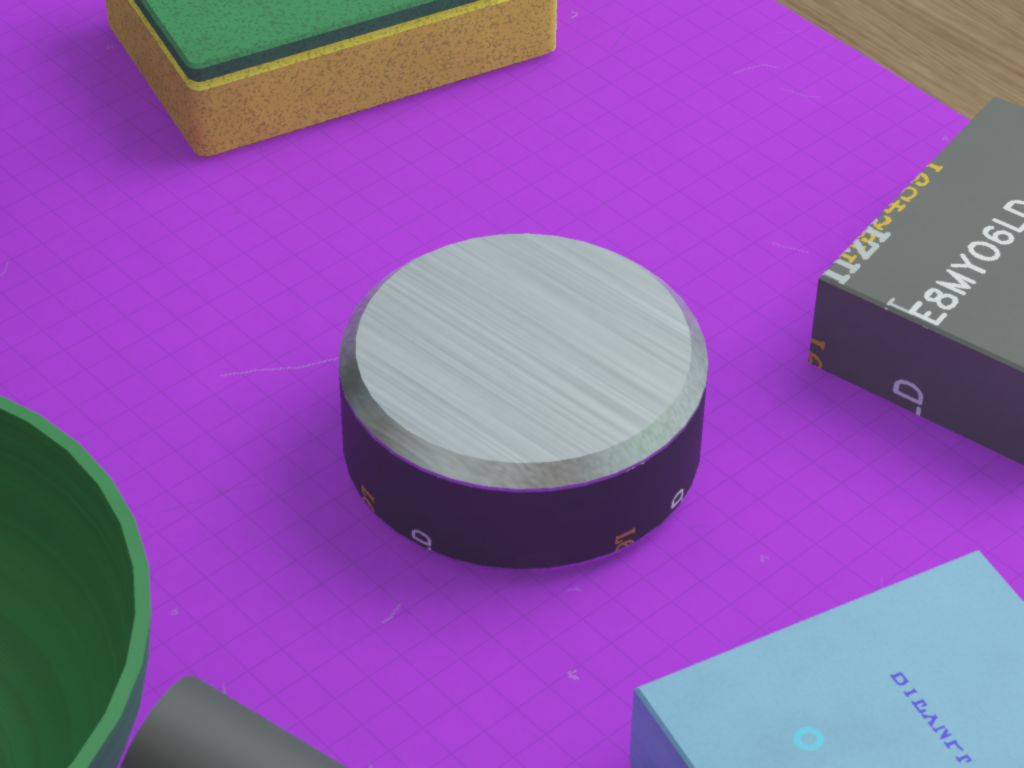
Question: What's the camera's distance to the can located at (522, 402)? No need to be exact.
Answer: 22 inches

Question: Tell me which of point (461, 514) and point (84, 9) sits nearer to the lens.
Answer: point (461, 514)

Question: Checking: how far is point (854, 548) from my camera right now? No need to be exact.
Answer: 23 inches

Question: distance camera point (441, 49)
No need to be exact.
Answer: 27 inches

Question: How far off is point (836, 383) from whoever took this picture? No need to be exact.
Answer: 24 inches

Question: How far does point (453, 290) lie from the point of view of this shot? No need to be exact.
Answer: 23 inches

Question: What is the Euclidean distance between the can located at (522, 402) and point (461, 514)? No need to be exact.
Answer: 1 inch

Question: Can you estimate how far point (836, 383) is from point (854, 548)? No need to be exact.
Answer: 2 inches

